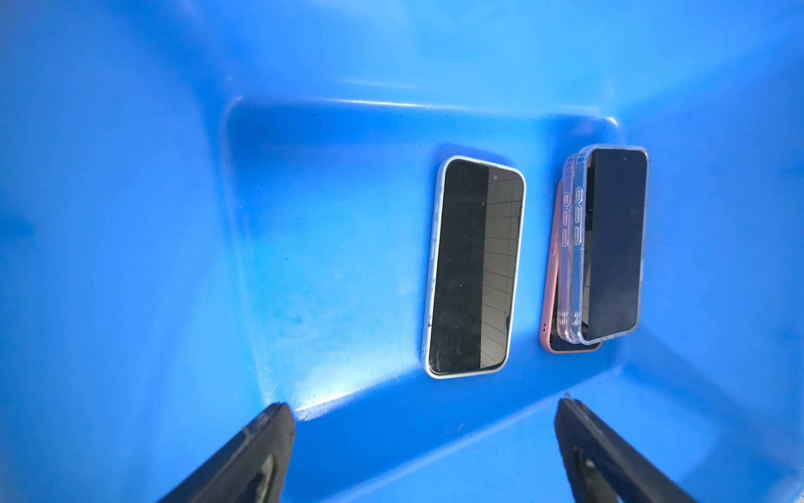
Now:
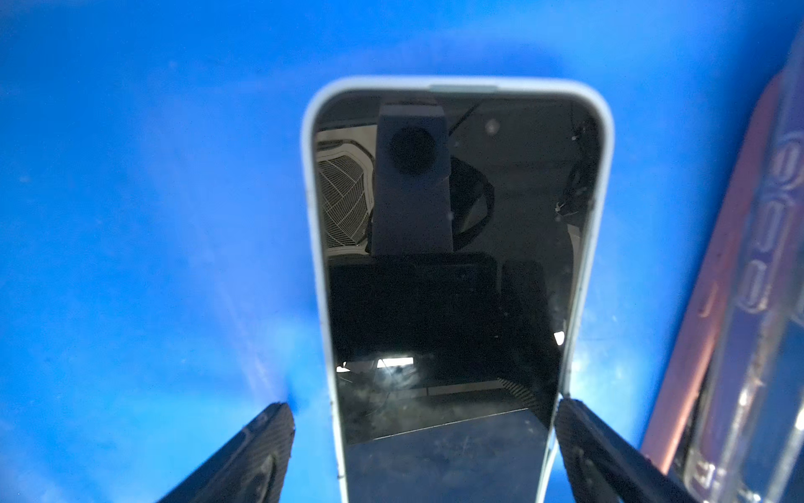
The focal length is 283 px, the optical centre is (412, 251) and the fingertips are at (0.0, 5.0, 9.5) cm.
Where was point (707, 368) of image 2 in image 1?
[556, 278]
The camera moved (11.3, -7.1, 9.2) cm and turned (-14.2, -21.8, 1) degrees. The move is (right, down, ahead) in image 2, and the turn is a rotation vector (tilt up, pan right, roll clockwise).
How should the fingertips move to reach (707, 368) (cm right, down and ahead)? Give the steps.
Same point in image 1: (556, 278)
Lens distortion: small
With the camera's turn undone = (556, 278) rotated by (14.2, 21.8, -1) degrees = (738, 199)
Parallax in y = 199 - 368 = -169 px
Pixels from centre = 199 - 251 = -52 px
Depth = (focal length * move down - pixels from centre * move ahead) / parallax = (283 * (-7.1) - (-52) * 9.2) / (-169) = (-2009.3 - (-478.4)) / (-169) = -1530.9 / (-169) = 9.1 cm
Right of the camera ~ 9.6 cm
Down from the camera ~ 3.5 cm
From the fingertips = (right, down, depth) - fingertips = (9.6, 3.5, 9.1) - (0.0, 5.0, 9.5) = (9.6, -1.5, -0.4) cm
Between the fingers? no
